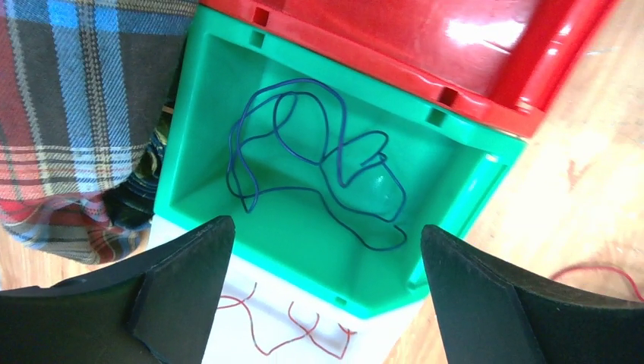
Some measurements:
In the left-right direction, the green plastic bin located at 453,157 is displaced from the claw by 8 centimetres to the right.
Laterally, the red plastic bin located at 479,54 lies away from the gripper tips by 9 centimetres to the right.
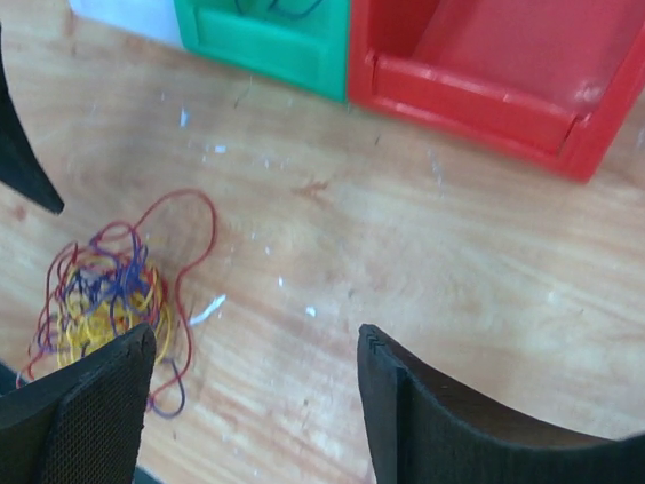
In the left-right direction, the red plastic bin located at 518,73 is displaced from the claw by 13 centimetres to the right.
